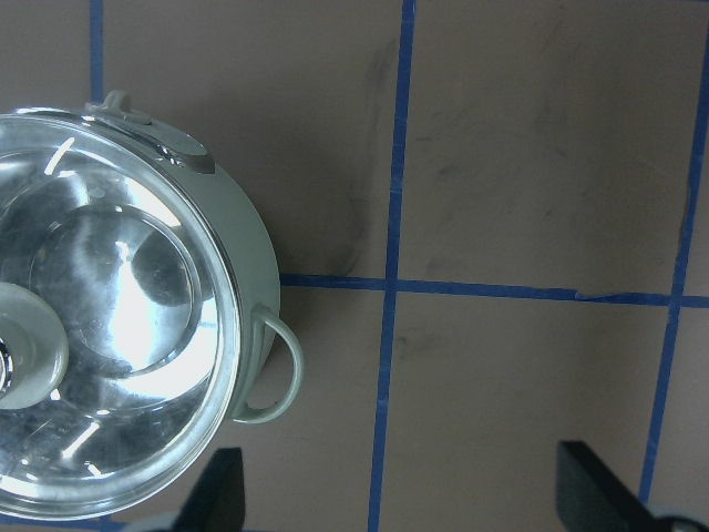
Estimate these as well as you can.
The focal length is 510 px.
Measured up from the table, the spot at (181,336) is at 6.3 cm.
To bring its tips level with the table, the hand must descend 26.6 cm.
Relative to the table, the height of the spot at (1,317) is 17.5 cm.
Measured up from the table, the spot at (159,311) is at 6.1 cm.
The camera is 41.5 cm above the table.
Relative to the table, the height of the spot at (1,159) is 10.9 cm.
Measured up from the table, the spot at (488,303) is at 0.0 cm.
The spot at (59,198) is 6.8 cm above the table.
